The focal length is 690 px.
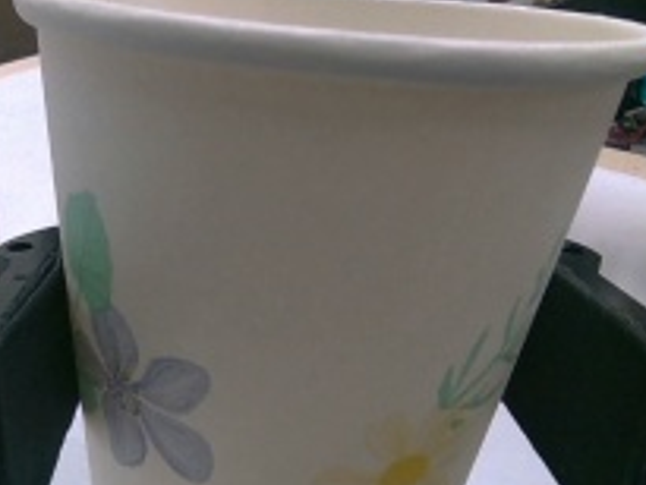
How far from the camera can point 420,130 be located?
0.056 metres

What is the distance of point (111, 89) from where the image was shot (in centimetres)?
5.9

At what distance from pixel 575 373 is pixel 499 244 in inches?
1.11

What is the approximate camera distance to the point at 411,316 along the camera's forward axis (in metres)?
0.065

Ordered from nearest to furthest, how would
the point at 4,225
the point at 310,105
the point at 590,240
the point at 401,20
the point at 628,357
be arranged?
the point at 310,105 < the point at 628,357 < the point at 401,20 < the point at 4,225 < the point at 590,240

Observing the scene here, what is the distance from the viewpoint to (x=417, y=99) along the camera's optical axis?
0.054m

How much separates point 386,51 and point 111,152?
0.088ft

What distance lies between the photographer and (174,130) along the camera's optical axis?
0.057 metres

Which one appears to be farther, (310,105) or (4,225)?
(4,225)

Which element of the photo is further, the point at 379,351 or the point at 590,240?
the point at 590,240

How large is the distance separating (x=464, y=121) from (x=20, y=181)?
0.360 m

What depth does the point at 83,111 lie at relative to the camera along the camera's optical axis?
0.206ft

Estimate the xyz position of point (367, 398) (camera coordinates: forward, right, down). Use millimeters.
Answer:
(69, 4, 16)

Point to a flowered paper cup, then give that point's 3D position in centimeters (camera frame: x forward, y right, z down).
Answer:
(332,300), at (6.3, 0.1, 0.5)

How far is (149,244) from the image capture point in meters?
0.064

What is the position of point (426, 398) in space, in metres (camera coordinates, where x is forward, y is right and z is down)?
(0.073, 0.010, 0.016)

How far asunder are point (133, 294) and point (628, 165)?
54.3 centimetres

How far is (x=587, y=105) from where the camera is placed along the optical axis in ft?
0.206
